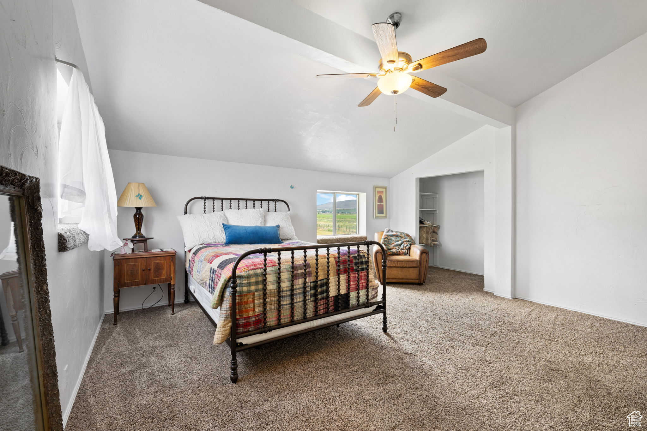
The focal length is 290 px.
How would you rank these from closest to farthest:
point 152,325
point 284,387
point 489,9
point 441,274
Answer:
point 284,387, point 489,9, point 152,325, point 441,274

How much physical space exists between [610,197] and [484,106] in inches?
64.2

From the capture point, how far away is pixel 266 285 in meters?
2.10

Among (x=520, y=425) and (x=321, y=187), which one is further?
(x=321, y=187)

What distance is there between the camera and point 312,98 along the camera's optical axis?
3.05m

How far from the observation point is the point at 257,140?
3.65m

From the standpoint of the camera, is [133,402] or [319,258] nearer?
[133,402]

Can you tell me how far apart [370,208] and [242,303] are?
157 inches

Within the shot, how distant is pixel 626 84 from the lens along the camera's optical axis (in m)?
2.96

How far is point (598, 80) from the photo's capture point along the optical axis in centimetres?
312

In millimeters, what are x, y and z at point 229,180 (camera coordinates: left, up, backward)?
(1335, 500, -4094)

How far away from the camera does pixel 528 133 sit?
3.67 metres

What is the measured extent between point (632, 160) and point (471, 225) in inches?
97.8

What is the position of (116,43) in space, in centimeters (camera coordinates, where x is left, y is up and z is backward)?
(148, 123, -205)

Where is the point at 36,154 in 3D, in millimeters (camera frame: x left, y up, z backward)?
(1149, 243, -1151)

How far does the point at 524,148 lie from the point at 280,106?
3143 millimetres

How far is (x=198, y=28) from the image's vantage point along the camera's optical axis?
2.04 meters

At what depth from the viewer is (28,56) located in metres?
1.03

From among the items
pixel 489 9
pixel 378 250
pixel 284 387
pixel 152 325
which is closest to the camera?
pixel 284 387

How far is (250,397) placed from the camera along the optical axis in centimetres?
177

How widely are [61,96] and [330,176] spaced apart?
12.4 ft

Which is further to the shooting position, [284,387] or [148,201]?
[148,201]

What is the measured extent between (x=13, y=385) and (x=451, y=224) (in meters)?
5.89
